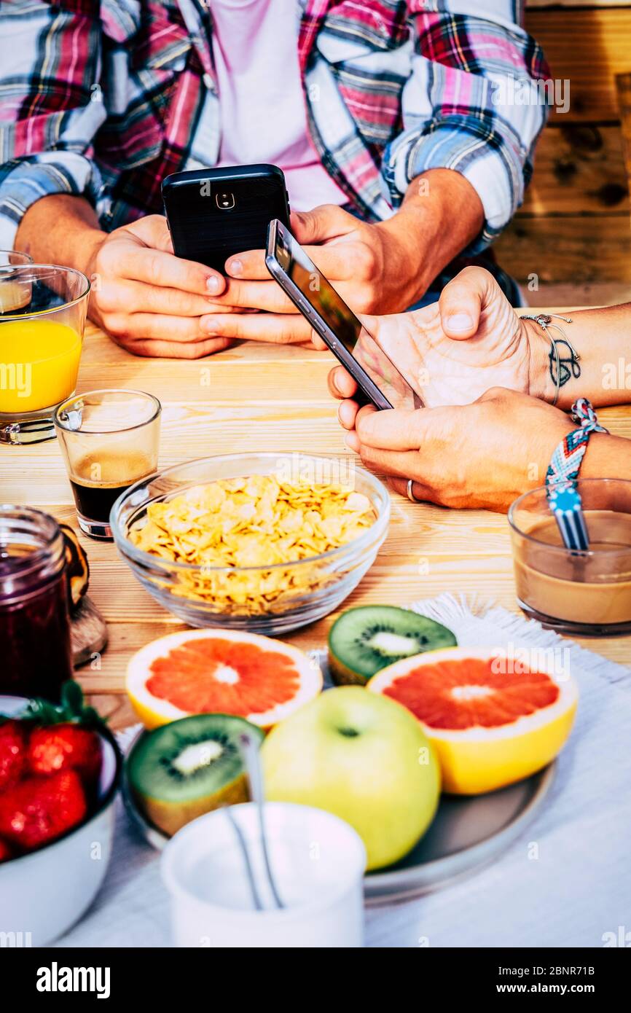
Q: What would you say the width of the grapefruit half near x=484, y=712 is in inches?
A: 3.6
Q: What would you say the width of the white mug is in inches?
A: 3.0
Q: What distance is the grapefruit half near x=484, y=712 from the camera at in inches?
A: 26.0
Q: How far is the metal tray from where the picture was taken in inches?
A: 24.7
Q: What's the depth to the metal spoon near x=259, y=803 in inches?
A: 21.9
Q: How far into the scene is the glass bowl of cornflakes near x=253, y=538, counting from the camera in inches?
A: 31.5
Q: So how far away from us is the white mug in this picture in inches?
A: 22.1
